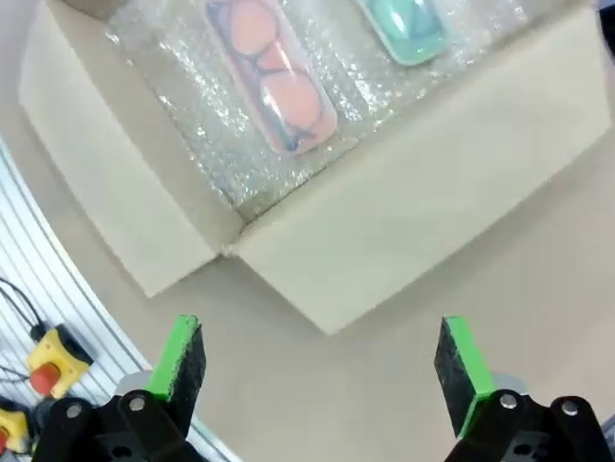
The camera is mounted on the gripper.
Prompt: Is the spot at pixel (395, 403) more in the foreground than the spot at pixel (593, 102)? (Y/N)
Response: N

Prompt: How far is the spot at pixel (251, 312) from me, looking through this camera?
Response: 0.395 m

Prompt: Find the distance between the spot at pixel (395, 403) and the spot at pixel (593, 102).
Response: 0.358 m

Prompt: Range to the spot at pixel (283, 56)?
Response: 0.343 m

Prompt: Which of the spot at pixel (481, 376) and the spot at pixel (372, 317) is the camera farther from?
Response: the spot at pixel (372, 317)

